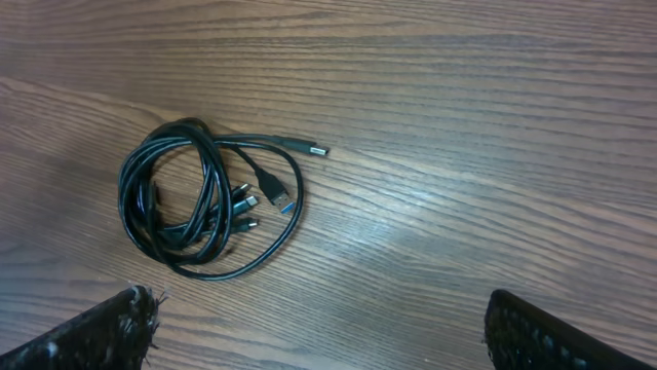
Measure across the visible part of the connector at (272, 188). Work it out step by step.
Physical size ~ 4.3 cm
Endpoints: (259, 172), (290, 210)
Apparent size = sqrt((290 - 259)**2 + (210 - 172)**2) = 49 px
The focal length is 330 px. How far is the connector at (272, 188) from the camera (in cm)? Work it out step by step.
Depth = focal length * physical size / apparent size = 330 * 4.3 / 49 = 29.0 cm
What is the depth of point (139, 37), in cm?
34.1
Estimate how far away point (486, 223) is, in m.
0.247
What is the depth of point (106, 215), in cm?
31.5
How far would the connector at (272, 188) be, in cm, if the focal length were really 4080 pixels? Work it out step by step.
Depth = focal length * physical size / apparent size = 4080 * 4.3 / 49 = 358.0 cm
